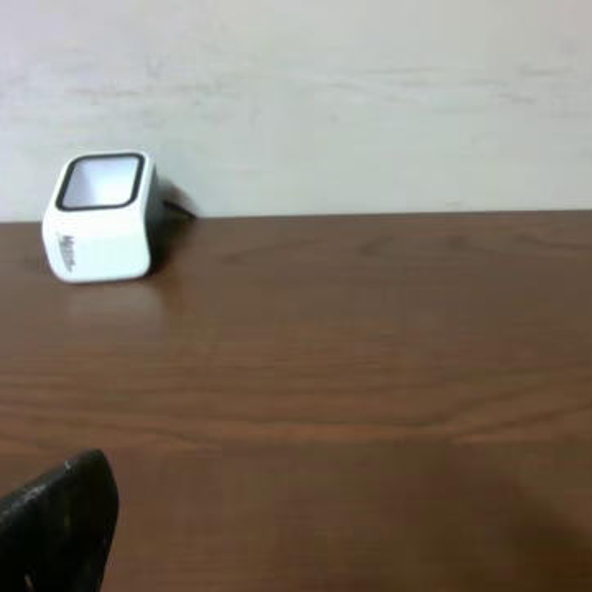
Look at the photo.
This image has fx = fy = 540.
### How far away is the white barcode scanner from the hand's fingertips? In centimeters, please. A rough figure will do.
Approx. 45 cm.

